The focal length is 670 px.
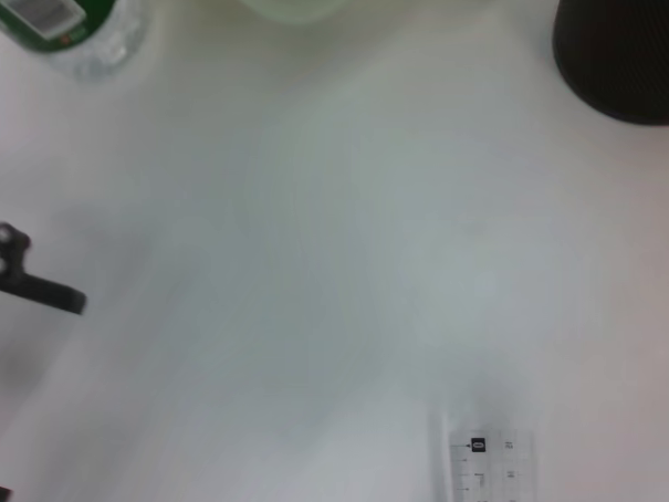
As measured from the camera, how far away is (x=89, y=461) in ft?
0.937

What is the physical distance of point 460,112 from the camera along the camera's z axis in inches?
11.22

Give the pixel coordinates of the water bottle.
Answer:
(68, 21)

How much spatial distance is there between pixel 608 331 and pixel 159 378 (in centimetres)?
18.3

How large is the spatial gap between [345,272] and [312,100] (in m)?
0.080

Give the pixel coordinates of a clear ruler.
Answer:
[488, 473]

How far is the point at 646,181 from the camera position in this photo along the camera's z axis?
26.4 centimetres

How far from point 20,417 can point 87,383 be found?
0.034m

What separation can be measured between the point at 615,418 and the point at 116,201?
0.749ft

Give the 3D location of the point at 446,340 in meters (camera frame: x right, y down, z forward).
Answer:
(0.045, 0.036, 0.266)

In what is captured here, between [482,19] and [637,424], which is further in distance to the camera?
[482,19]

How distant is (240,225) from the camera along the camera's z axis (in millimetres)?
294

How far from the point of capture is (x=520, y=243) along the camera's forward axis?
0.268m

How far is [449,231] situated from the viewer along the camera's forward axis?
0.903 ft

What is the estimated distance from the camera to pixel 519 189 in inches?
10.76

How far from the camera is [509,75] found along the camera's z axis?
28.4 centimetres

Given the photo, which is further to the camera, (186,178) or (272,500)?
(186,178)

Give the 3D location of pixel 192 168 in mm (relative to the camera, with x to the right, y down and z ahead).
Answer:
(-64, -37, 305)

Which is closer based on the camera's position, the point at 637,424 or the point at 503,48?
the point at 637,424
